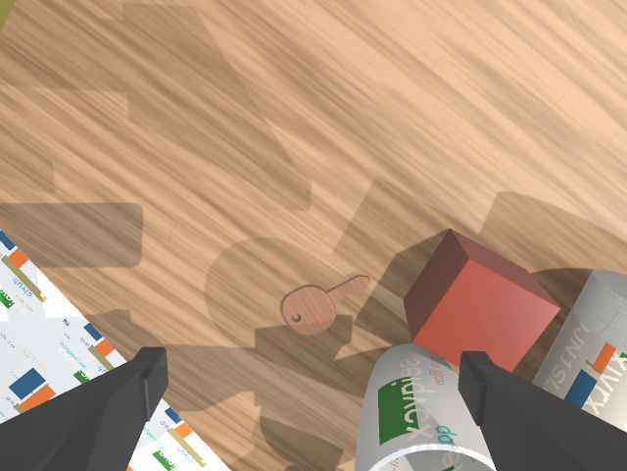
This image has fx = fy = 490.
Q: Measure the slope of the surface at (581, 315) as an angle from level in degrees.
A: About 88 deg.
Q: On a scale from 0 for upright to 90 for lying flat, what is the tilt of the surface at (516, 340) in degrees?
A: About 90 deg.
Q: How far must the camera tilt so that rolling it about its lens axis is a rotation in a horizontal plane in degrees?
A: About 18 deg.
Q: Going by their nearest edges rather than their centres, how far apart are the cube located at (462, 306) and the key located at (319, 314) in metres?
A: About 0.016 m.
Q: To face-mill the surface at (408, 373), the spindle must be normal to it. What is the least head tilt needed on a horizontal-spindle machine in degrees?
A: About 7 deg.
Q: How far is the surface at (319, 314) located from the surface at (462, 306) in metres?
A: About 0.064 m.
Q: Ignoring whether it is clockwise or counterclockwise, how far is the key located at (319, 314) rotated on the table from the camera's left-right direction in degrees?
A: About 31 deg.
